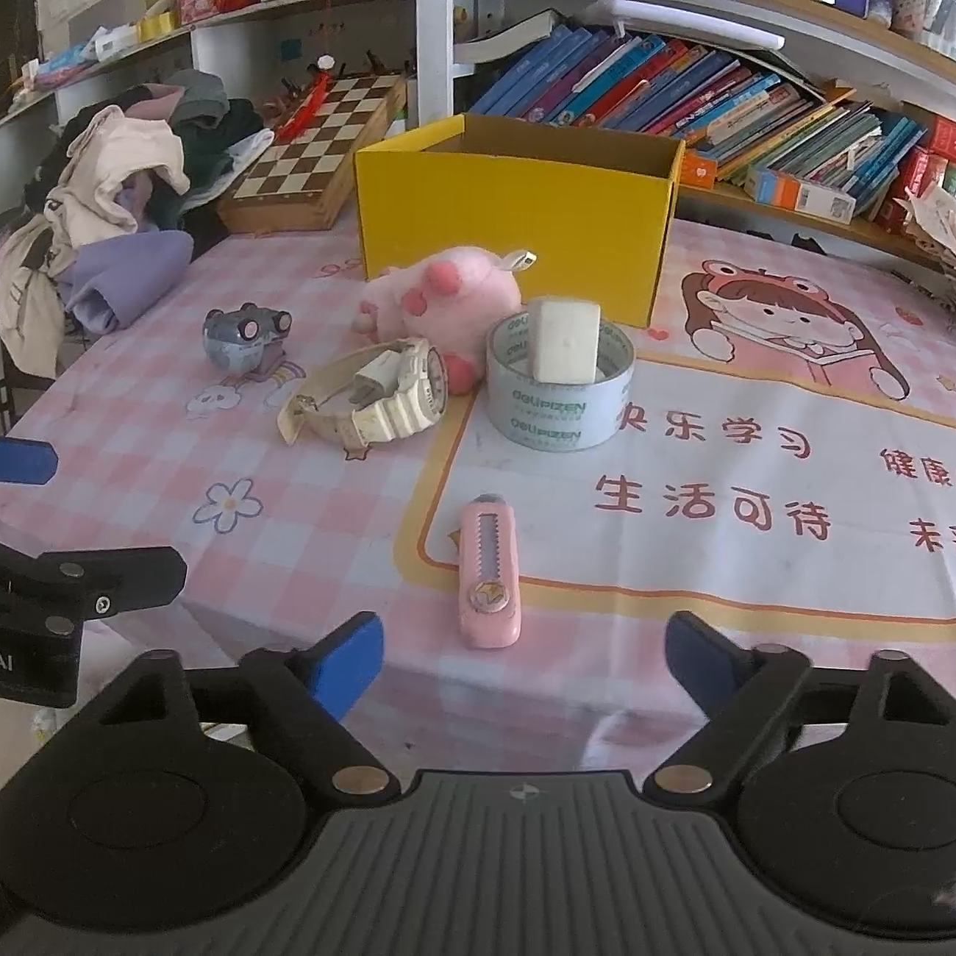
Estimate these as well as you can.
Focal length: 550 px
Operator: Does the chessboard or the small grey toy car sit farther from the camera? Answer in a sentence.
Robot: From the camera's viewpoint, the farther of the chessboard and the small grey toy car is the chessboard.
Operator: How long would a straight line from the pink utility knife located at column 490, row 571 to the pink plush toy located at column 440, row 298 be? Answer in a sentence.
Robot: The estimated distance from the pink plush toy to the pink utility knife is 6.3 inches.
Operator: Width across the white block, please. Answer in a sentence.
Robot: The white block is roughly 1.3 inches across.
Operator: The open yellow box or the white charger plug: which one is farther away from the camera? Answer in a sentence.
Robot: Comparing the white charger plug and the open yellow box, the more distant object is the open yellow box.
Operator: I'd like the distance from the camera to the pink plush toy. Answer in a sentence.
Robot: The pink plush toy appears at a camera distance of 11.7 inches.
